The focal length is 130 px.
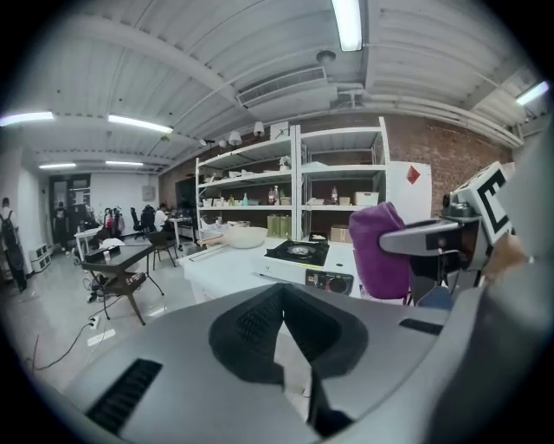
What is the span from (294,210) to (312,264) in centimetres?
116.5

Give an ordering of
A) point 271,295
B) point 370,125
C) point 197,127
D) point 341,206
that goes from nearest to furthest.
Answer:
point 271,295
point 341,206
point 370,125
point 197,127

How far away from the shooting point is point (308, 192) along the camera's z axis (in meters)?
1.99

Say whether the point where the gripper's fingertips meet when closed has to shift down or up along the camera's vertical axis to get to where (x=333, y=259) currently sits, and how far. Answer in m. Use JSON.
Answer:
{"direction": "down", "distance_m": 0.079}

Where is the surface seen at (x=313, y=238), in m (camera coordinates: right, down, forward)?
(0.424, 0.210, 1.562)

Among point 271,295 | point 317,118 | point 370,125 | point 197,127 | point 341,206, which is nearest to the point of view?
point 271,295

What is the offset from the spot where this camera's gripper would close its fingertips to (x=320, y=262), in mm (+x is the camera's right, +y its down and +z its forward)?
(126, 80, 291)

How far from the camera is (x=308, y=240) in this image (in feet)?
4.99

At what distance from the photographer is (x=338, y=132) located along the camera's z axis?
3.914 feet

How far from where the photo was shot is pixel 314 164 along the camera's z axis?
136.2 cm

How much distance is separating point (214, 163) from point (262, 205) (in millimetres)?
1422

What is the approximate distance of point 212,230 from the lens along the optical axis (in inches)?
84.55

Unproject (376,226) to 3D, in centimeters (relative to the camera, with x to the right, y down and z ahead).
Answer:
(13.2, 0.8, 15.3)

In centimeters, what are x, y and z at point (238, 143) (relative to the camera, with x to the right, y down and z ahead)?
(-67.3, -128.3, 193.3)

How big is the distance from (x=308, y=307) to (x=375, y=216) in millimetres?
149

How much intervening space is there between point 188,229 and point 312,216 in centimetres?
349.6

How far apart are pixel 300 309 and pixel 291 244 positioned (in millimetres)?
501

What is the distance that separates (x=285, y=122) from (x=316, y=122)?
75.2 cm

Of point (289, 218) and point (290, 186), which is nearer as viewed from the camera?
point (289, 218)

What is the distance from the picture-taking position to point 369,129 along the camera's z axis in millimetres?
1042

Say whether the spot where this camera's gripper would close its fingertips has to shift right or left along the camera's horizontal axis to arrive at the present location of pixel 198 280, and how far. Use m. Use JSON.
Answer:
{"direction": "left", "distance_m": 0.351}

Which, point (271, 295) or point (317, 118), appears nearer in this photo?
point (271, 295)

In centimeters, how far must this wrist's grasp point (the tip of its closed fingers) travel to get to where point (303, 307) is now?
3.1

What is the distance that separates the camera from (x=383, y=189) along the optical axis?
3.958 ft

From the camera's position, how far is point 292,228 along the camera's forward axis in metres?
1.56

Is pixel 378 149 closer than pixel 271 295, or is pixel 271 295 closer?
pixel 271 295

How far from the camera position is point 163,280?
1507mm
